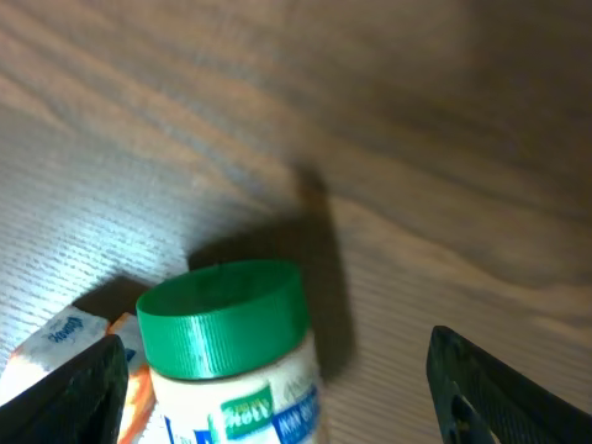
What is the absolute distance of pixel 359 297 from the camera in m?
0.201

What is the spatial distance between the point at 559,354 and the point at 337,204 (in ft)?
0.458

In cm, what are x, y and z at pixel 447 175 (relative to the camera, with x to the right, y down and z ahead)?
(7.1, -2.2, 19.4)

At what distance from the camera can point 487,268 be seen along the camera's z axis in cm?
20.3

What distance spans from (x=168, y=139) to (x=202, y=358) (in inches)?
4.07

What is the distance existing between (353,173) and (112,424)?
14.2cm

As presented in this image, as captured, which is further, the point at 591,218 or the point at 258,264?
the point at 591,218

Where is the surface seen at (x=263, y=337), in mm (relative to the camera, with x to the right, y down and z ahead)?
(-11, 38, 132)

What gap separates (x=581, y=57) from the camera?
0.190 metres

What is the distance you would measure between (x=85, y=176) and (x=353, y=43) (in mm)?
138

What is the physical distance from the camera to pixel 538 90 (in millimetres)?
191

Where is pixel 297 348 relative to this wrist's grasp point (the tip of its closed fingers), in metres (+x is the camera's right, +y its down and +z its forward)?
(0.007, 0.010, 0.046)

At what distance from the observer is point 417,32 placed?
183 millimetres

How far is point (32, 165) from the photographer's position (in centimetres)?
17.9

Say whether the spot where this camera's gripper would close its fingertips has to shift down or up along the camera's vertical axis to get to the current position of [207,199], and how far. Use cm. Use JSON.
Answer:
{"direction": "up", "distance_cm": 4.5}

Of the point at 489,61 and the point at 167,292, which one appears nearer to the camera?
the point at 167,292

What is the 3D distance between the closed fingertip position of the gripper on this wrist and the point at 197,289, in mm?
65

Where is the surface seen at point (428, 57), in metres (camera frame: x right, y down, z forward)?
(0.060, -0.075, 0.185)

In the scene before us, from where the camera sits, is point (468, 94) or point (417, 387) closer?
point (468, 94)

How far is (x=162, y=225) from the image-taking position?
18.8 centimetres

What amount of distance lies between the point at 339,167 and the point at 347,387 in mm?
113

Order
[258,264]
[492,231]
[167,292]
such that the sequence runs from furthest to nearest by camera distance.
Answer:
1. [492,231]
2. [258,264]
3. [167,292]

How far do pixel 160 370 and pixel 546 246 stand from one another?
0.187 meters

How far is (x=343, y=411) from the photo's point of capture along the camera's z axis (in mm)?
210

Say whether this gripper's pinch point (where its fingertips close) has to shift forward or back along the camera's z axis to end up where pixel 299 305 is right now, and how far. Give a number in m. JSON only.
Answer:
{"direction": "forward", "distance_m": 0.055}

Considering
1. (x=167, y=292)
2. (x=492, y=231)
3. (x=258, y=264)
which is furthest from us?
(x=492, y=231)

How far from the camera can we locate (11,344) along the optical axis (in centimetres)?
19.2
